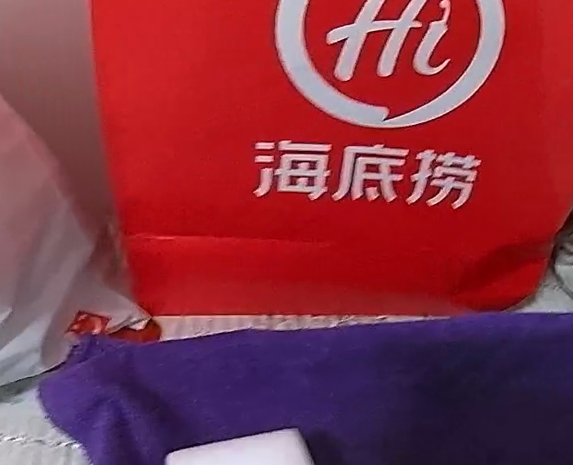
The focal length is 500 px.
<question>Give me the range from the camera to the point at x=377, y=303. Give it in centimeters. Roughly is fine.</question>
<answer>26</answer>
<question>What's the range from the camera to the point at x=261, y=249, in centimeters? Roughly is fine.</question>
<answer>24</answer>
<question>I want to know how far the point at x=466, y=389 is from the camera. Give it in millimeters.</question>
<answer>221</answer>
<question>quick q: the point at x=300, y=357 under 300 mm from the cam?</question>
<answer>Yes.</answer>
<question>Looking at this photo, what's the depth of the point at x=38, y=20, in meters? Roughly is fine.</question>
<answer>0.26</answer>
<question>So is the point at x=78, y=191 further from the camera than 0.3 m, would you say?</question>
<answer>No.</answer>
